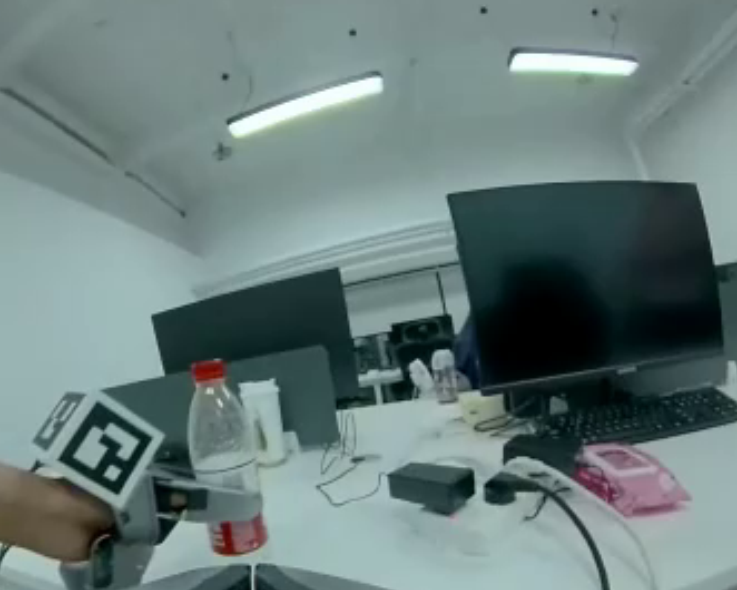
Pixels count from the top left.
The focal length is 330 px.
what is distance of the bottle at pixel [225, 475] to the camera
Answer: 0.25 metres
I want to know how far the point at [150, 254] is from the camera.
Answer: 2.73 metres
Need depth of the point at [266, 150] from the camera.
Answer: 3.54 metres
